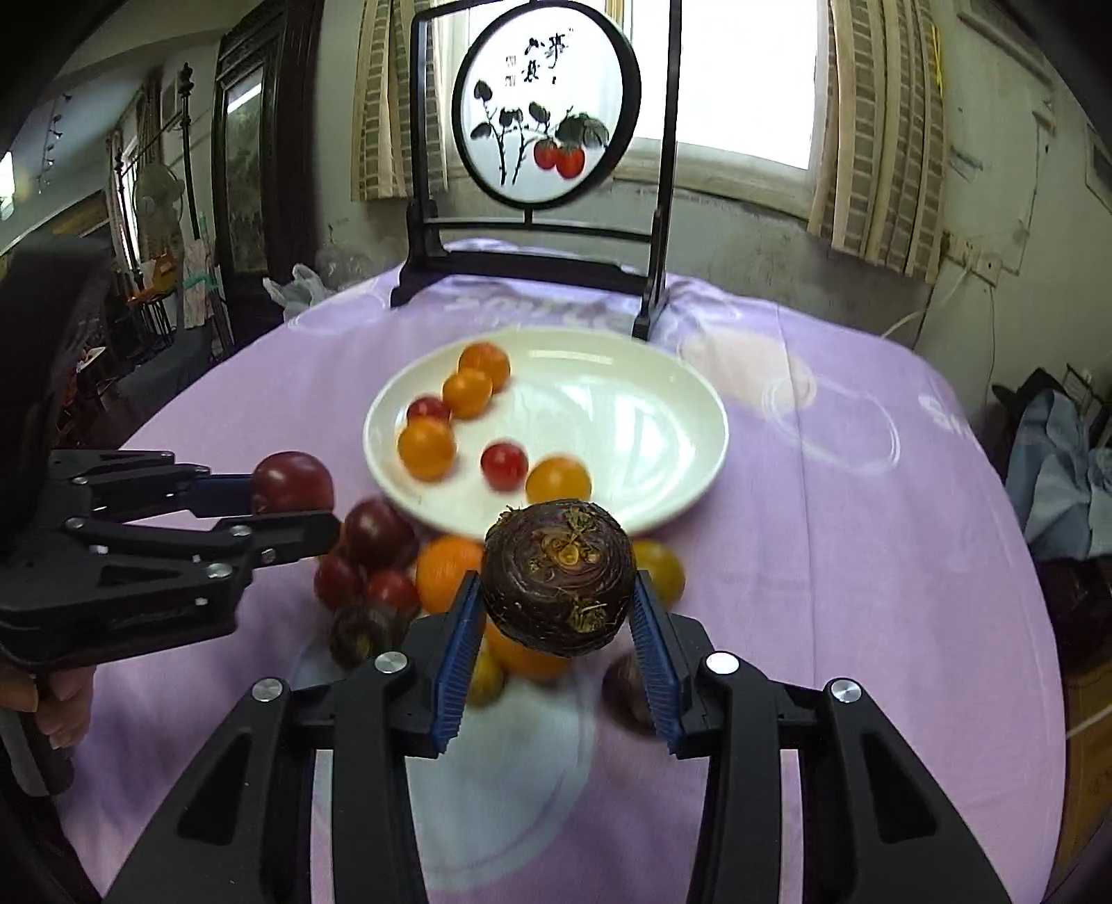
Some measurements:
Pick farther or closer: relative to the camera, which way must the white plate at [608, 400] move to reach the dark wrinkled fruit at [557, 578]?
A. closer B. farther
A.
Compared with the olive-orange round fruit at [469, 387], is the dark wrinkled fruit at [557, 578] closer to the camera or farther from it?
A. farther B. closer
B.
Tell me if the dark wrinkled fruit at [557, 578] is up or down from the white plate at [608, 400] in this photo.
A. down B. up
A.
